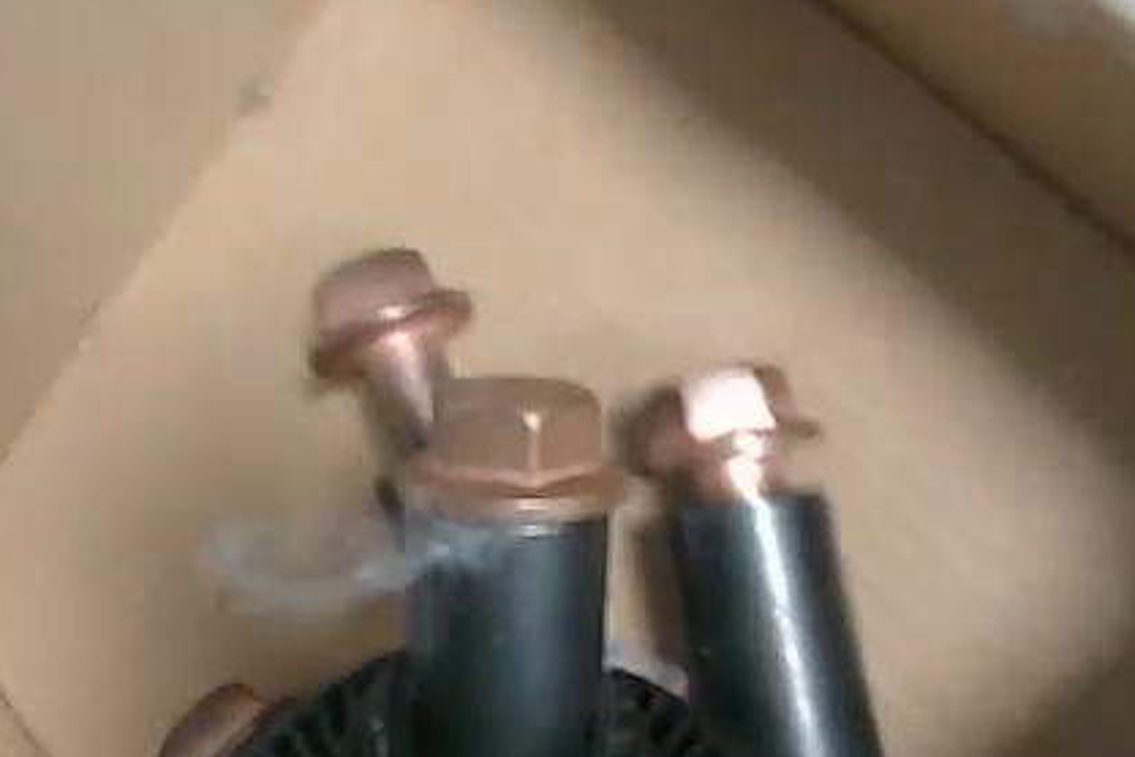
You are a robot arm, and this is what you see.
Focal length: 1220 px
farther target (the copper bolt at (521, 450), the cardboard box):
cardboard box
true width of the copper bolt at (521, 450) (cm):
1.6
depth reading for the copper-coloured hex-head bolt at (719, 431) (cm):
12.9
